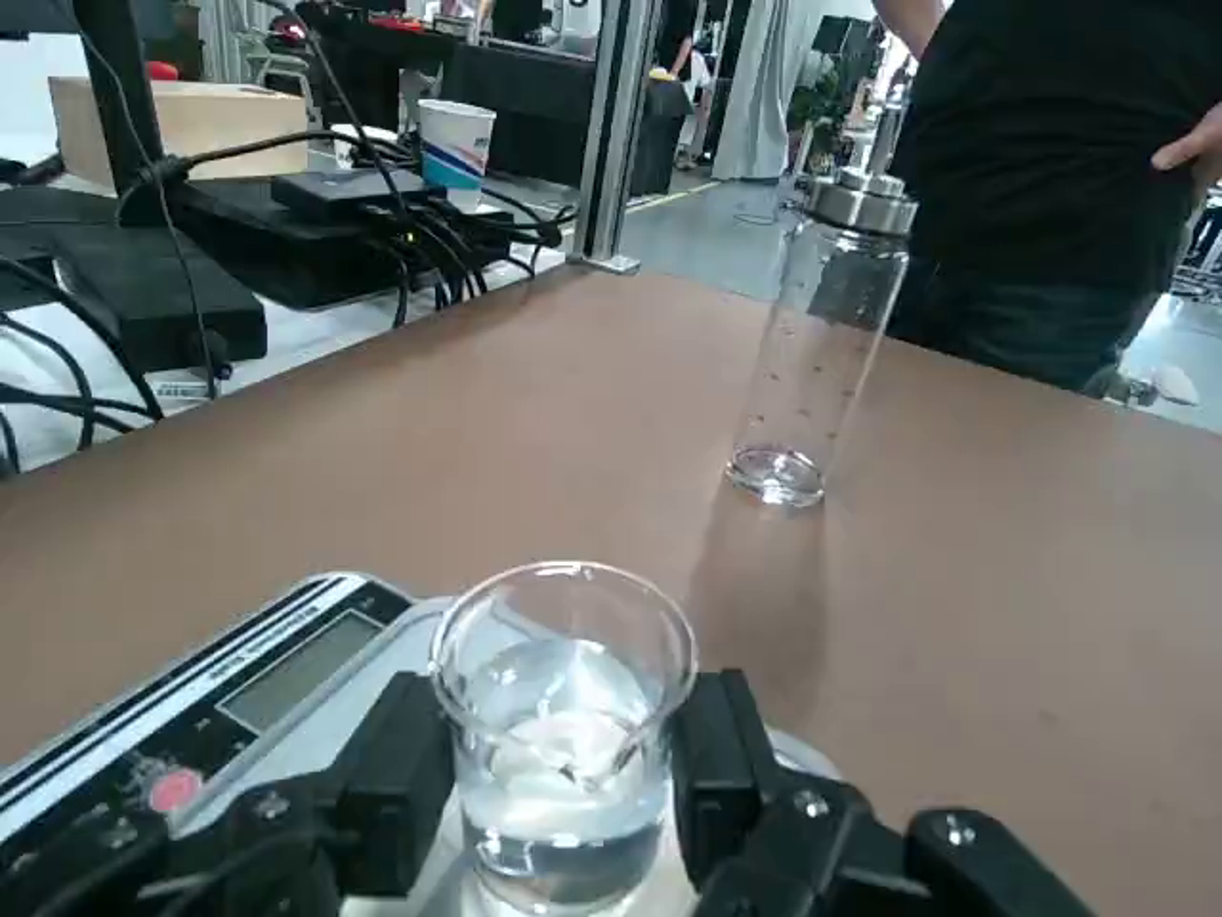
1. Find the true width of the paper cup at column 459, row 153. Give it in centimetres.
approx. 5.6 cm
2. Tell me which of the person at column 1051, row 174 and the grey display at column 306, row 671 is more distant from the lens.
the person
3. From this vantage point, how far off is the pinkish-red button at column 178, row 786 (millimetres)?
approx. 192 mm
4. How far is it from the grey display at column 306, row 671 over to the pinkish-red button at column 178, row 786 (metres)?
approx. 0.048 m
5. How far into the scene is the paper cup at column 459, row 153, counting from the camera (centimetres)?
approx. 67.1 cm
